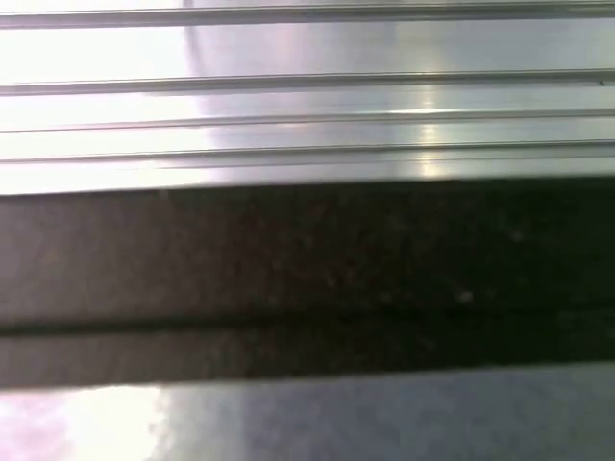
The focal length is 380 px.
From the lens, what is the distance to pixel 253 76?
200 millimetres

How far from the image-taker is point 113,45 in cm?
19.9

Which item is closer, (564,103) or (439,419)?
(439,419)

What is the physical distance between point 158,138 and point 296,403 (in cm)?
14.6

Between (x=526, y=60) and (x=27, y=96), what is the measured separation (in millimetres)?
266

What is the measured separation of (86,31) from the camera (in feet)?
0.65

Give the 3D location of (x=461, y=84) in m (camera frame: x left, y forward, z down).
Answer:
(-0.083, 0.204, -0.081)

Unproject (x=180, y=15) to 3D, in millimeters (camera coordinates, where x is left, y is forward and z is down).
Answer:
(68, 201, -117)

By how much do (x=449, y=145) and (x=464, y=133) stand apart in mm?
11

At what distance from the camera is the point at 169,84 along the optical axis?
0.652 ft

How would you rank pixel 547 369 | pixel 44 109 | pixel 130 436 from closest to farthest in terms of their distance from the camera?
pixel 130 436, pixel 44 109, pixel 547 369

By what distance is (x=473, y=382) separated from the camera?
0.769 feet

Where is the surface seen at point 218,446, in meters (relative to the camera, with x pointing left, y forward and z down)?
(0.037, 0.156, 0.087)

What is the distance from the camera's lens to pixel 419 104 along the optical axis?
201 millimetres

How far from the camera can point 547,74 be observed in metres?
0.20

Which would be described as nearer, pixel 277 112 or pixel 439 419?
pixel 439 419

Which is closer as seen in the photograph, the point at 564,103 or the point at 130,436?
the point at 130,436

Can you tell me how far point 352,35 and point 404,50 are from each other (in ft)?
0.10

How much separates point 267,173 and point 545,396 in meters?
0.22

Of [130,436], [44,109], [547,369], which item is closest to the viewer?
[130,436]

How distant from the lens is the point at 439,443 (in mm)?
163

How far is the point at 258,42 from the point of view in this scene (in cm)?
20.2
